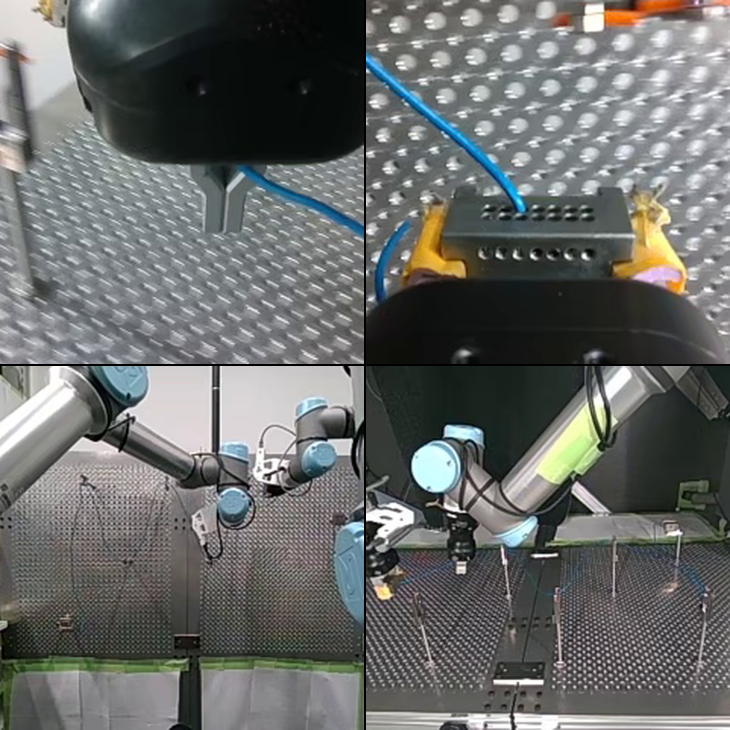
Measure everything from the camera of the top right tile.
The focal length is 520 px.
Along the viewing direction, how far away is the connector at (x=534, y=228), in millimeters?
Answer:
Roughly 120 mm.
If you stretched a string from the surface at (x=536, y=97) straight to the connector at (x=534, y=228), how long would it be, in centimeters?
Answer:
Roughly 19 cm.
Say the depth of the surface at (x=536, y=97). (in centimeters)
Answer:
Roughly 30 cm.
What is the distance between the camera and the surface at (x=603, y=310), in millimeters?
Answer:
Roughly 81 mm.
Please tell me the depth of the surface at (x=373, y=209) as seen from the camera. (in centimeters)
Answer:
Roughly 33 cm.
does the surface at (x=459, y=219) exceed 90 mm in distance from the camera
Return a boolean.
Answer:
True
